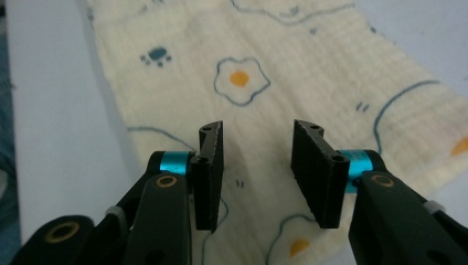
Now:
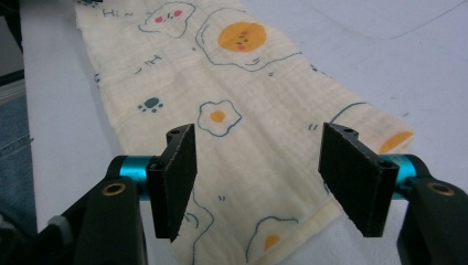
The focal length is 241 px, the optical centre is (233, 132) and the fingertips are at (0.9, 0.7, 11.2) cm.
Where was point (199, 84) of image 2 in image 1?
[218, 34]
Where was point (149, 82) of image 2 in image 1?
[155, 26]
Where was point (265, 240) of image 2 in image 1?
[291, 244]
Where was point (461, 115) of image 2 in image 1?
out of view
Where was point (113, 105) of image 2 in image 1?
[109, 52]
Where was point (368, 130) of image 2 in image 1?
[439, 120]
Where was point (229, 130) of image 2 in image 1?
[252, 99]
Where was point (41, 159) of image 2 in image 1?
[24, 112]
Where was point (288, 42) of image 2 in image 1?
out of view
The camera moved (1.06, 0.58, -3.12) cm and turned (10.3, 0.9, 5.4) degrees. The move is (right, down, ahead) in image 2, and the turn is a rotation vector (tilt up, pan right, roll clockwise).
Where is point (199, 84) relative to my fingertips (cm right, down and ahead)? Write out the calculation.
In image 1: (218, 34)
Lens distortion: small
Corrected for the turn = (218, 34) rotated by (-10.3, -0.9, -5.4) degrees = (208, 83)
Shift in x = 208 - 199 = 9 px, too small to triangulate
Depth ~ 18.3 cm
Right of the camera = (x - centre x) * depth / focal length = (199 - 233) * 18.3 / 241 = -2.6 cm
Down from the camera = (y - centre y) * depth / focal length = (84 - 132) * 18.3 / 241 = -3.6 cm
From the fingertips = (right, down, depth) - fingertips = (-2.6, -3.6, 18.3) - (0.9, 0.7, 11.2) = (-3.5, -4.3, 7.1) cm
Between the fingers? no
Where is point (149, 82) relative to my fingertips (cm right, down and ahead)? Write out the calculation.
In image 1: (155, 26)
Lens distortion: small
Corrected for the turn = (155, 26) rotated by (-10.3, -0.9, -5.4) degrees = (148, 81)
Shift in x = 148 - 149 = -1 px, too small to triangulate
Depth ~ 19.0 cm
Right of the camera = (x - centre x) * depth / focal length = (149 - 233) * 19.0 / 241 = -6.6 cm
Down from the camera = (y - centre y) * depth / focal length = (82 - 132) * 19.0 / 241 = -3.9 cm
From the fingertips = (right, down, depth) - fingertips = (-6.6, -3.9, 19.0) - (0.9, 0.7, 11.2) = (-7.5, -4.6, 7.8) cm
Between the fingers? no
